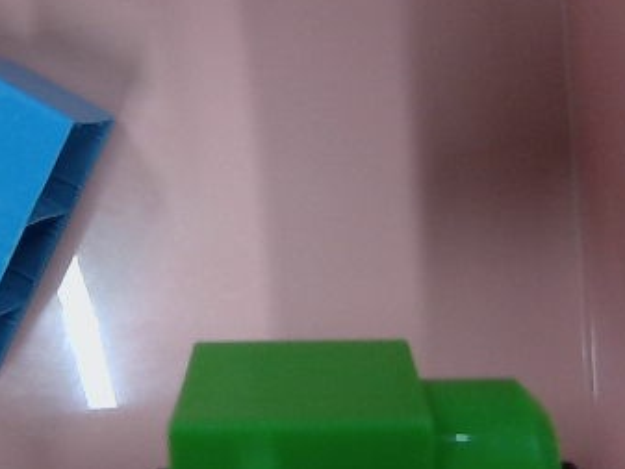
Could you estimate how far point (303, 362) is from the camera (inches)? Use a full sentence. From where the picture was taken, point (303, 362) is about 5.6 in away.
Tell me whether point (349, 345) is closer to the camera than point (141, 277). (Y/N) Y
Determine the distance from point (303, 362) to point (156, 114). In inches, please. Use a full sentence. The estimated distance from point (156, 114) to point (303, 362) is 5.3 in.
